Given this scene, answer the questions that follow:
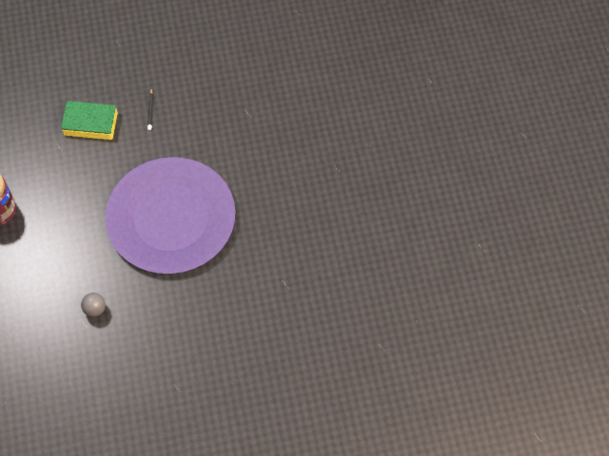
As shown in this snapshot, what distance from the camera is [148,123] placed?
89.02 inches

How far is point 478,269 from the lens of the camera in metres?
2.14

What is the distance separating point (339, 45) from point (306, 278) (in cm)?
50.9

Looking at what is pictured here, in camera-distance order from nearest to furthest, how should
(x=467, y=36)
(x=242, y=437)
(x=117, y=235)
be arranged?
(x=242, y=437) < (x=117, y=235) < (x=467, y=36)

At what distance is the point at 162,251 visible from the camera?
84.53 inches

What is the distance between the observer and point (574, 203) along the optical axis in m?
2.20

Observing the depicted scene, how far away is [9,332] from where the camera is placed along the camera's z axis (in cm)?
208.3

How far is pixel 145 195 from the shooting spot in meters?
2.20

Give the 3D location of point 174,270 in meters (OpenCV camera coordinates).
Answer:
(-0.233, 0.076, 2.120)

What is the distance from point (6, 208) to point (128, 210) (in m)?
0.22

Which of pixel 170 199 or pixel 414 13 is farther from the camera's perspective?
pixel 414 13

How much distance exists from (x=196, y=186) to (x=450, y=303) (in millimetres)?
517

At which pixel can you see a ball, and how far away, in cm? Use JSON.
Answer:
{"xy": [93, 304], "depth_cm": 206.3}

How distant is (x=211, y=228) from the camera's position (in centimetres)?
216.4

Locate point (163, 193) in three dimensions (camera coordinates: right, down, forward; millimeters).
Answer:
(-263, -65, 2199)

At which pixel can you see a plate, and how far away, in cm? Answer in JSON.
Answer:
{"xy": [169, 215], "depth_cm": 218.0}

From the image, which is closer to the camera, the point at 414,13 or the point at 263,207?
the point at 263,207

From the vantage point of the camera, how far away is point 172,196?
219.7 centimetres

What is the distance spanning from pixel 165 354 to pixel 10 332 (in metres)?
0.28
